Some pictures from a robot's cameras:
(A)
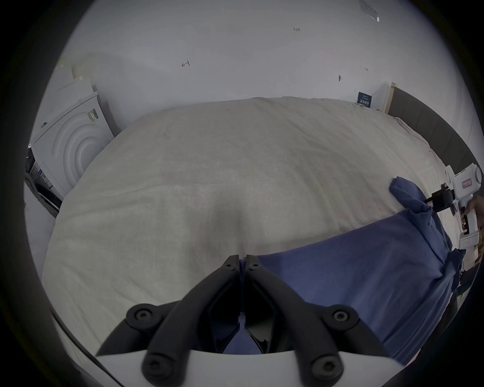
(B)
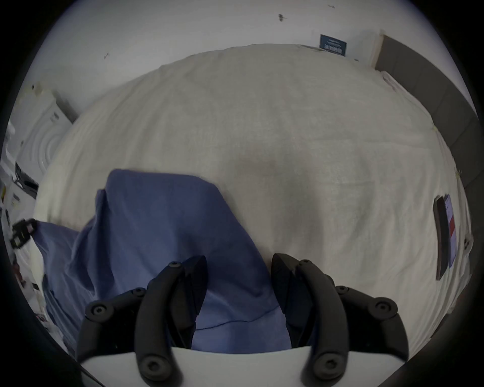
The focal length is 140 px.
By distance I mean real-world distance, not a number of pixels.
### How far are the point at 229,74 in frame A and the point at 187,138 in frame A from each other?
Around 23.1 in.

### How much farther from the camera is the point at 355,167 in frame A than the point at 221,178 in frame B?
5.0 in.

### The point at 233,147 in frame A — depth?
Around 12.4 in.

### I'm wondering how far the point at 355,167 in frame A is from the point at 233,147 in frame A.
Around 11.2 in.

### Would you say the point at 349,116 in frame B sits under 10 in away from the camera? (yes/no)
Yes.

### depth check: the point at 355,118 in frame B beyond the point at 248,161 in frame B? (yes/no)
Yes.

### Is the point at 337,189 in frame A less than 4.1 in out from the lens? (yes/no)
No.

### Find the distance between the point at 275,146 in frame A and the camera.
Around 12.1 in.

